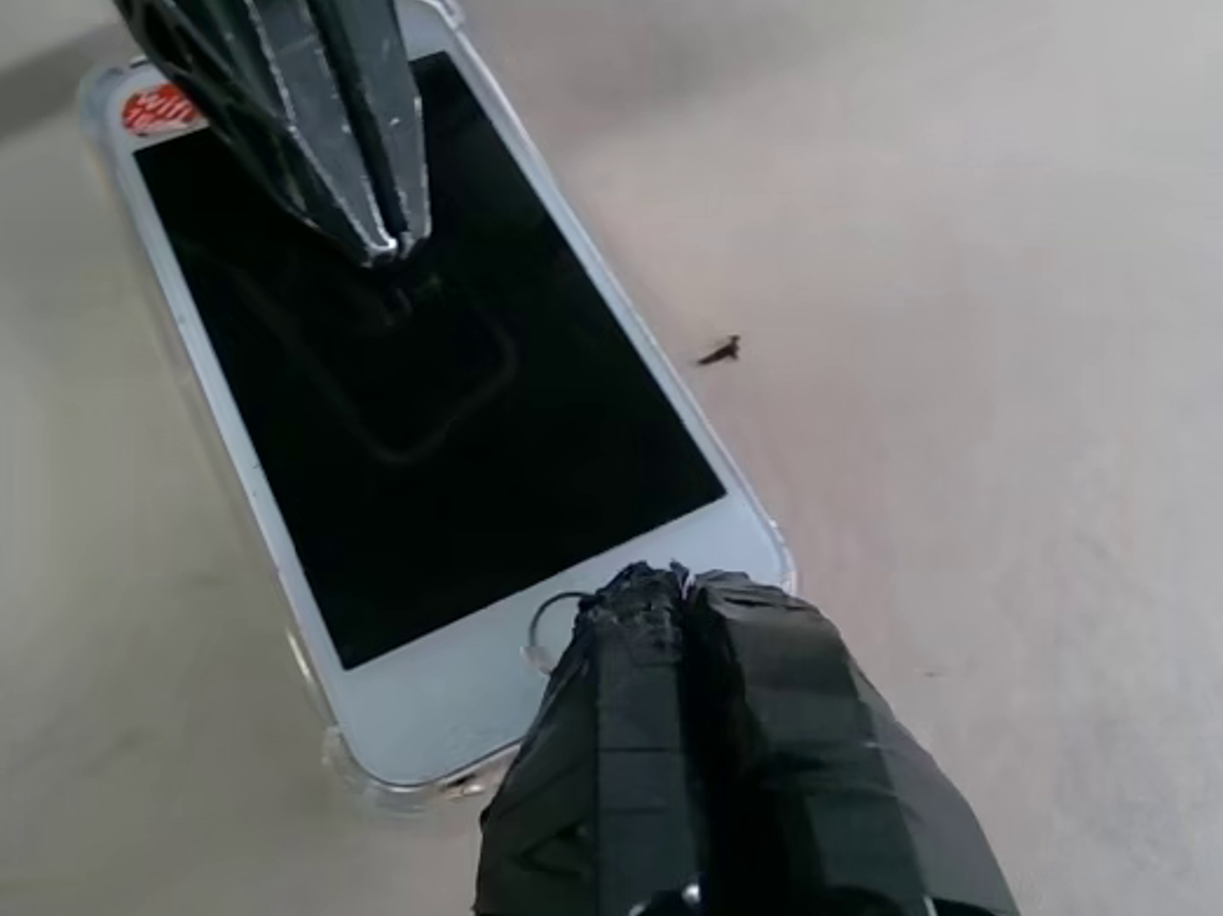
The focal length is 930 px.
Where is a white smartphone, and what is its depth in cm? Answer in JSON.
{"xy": [462, 434], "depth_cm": 12.2}
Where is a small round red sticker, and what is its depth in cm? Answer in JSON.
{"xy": [155, 111], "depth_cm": 14.1}
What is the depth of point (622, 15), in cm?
15.6
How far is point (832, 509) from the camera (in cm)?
12.4
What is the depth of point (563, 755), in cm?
6.7
